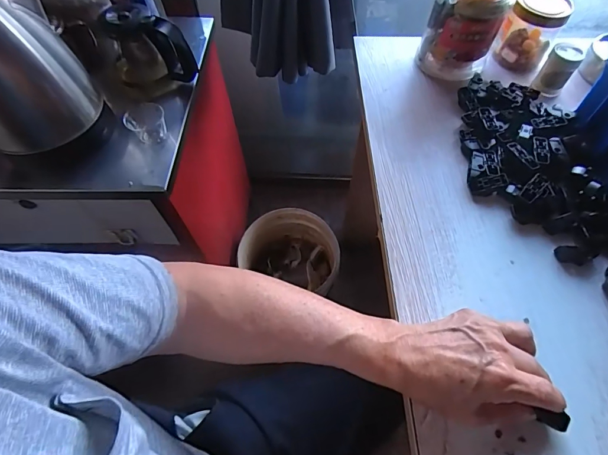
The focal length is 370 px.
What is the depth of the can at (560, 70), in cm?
57.5
